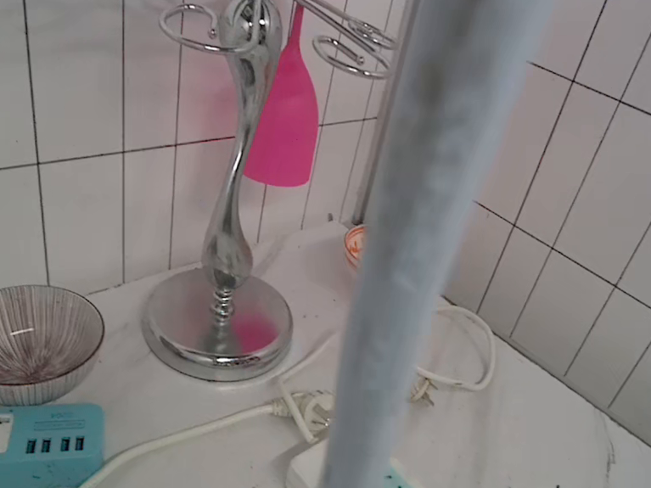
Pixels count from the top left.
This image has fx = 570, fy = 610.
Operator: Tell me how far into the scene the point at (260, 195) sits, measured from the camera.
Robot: roughly 71.0 cm
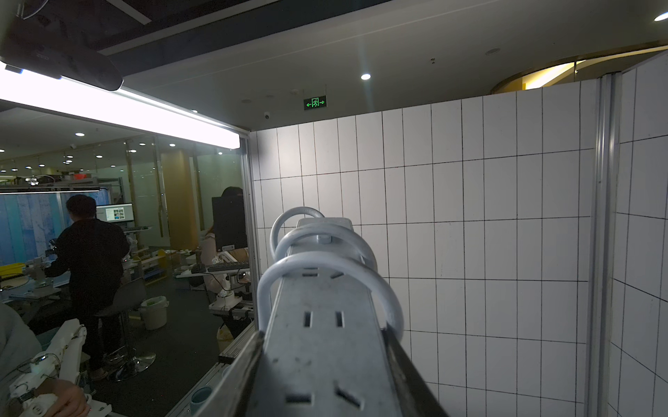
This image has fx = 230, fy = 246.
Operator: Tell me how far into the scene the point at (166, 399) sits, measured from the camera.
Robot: roughly 176.6 cm
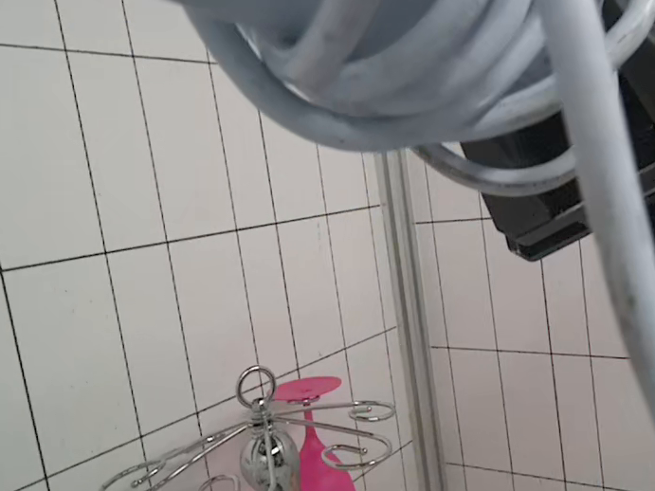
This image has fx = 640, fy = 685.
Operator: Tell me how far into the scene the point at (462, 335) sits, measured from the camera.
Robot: roughly 84.2 cm
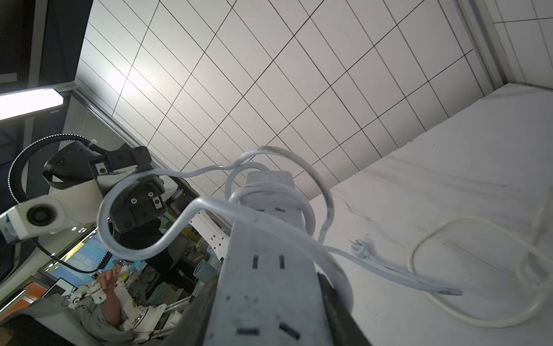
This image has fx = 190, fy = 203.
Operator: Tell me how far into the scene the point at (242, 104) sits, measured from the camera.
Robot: roughly 65.9 cm
